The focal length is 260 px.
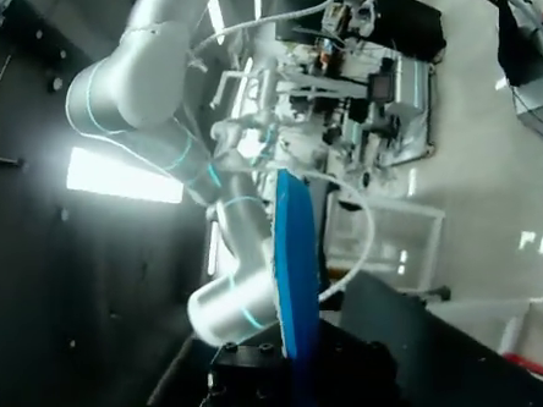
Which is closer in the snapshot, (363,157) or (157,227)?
(363,157)

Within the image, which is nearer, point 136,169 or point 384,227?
point 384,227

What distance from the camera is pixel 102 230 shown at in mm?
2763

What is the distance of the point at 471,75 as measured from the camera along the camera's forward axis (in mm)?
1035

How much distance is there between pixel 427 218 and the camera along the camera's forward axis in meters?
1.364

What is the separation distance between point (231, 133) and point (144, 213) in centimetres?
361.6

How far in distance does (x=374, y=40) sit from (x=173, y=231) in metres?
5.182

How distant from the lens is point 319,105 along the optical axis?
12.106 feet

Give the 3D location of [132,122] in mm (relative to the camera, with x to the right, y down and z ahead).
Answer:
(-184, -109, 294)

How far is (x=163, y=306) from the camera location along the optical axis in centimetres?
485.2

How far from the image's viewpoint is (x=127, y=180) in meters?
2.236

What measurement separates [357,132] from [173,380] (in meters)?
5.159

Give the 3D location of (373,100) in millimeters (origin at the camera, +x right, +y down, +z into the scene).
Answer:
(665, -718, 1564)

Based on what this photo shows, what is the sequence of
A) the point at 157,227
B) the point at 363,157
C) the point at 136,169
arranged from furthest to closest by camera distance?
the point at 157,227, the point at 363,157, the point at 136,169

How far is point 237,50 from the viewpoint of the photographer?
233.55 inches

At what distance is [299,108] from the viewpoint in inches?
146.58

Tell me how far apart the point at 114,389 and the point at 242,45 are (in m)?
7.908

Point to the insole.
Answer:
(297, 297)
